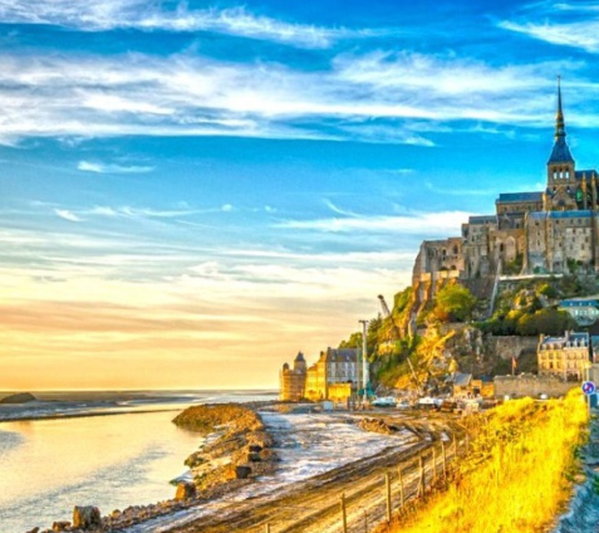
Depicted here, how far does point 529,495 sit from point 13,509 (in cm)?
2425

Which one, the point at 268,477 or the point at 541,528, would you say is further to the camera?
the point at 268,477

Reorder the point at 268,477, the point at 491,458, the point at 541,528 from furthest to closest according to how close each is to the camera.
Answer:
the point at 268,477 → the point at 491,458 → the point at 541,528

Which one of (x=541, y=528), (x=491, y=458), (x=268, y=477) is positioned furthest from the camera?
(x=268, y=477)

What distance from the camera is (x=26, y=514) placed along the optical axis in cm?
3010

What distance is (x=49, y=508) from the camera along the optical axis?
31377 mm

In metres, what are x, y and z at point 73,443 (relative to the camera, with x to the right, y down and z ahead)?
(-18.10, 14.46, 67.20)

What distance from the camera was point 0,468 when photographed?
48094 mm

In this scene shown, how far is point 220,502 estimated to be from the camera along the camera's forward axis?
92.7 ft

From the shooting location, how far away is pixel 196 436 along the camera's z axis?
77318 millimetres

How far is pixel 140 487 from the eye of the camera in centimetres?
3803

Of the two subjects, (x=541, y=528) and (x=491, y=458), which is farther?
(x=491, y=458)

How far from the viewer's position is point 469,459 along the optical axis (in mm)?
31052

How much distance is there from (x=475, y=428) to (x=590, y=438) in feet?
108

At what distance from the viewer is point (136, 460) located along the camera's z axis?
51872 millimetres

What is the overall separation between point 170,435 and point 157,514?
2112 inches

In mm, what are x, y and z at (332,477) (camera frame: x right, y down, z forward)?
(1411, 9084, 34363)

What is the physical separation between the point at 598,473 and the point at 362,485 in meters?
12.9

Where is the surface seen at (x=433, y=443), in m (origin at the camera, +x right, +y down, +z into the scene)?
(8.30, 10.97, 49.01)

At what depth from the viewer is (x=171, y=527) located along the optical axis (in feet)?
77.8

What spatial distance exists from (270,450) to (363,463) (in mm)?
10093

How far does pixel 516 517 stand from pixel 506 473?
26.5 ft
